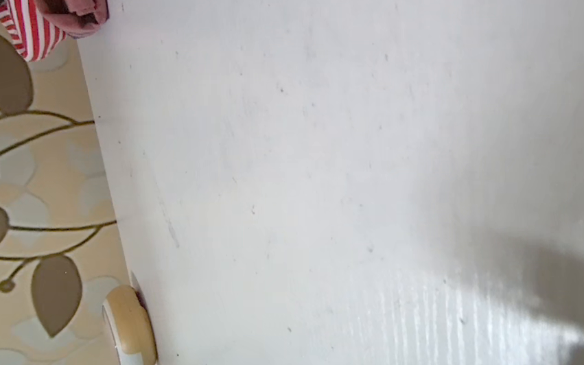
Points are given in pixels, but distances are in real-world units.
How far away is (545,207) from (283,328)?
0.150 meters

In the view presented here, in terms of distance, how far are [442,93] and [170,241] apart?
33.5 centimetres

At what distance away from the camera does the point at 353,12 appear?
0.114 m

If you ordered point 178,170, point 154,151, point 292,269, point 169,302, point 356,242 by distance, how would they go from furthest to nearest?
1. point 169,302
2. point 154,151
3. point 178,170
4. point 292,269
5. point 356,242

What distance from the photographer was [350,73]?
0.121 metres

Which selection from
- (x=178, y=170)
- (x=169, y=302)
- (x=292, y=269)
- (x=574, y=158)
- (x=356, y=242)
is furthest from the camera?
(x=169, y=302)

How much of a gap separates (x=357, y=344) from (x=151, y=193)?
30.9 cm

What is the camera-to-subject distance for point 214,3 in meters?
0.195

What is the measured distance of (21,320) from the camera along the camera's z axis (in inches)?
30.49

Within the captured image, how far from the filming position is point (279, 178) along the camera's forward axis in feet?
0.579

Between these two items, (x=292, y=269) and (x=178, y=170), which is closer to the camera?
(x=292, y=269)

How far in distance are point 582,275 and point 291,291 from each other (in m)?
0.129

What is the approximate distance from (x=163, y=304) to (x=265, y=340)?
12.04 inches

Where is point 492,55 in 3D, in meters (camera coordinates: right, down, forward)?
(0.038, -0.023, 0.081)

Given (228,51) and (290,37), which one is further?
(228,51)

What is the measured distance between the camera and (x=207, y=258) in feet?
0.993

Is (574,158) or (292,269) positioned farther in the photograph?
(292,269)

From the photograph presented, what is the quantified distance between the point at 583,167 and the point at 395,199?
53 mm

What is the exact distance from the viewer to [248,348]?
0.874 ft

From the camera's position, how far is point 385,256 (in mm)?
128

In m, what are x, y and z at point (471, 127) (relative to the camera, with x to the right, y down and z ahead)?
(0.037, -0.011, 0.090)

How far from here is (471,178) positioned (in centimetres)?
9.4

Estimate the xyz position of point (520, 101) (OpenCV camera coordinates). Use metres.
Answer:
(0.042, -0.014, 0.078)
